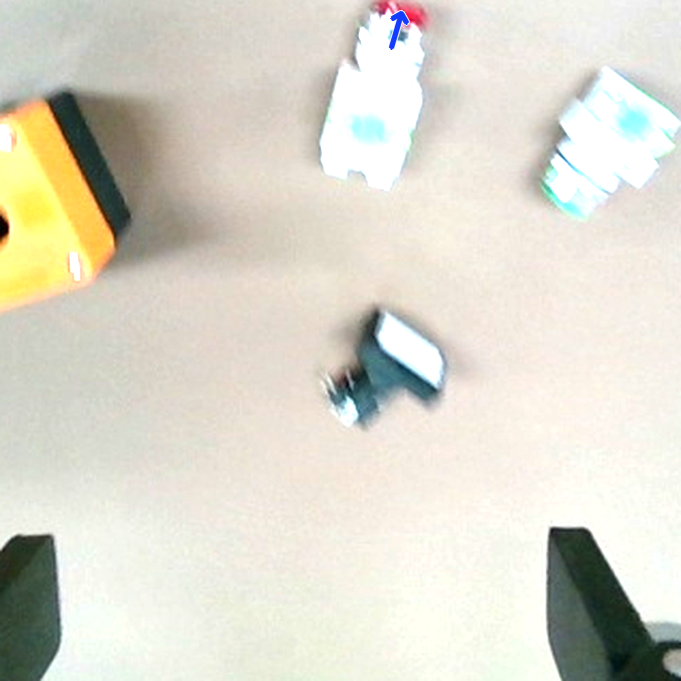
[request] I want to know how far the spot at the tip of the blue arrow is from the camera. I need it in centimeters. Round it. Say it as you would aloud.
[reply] Thirty-seven centimetres.
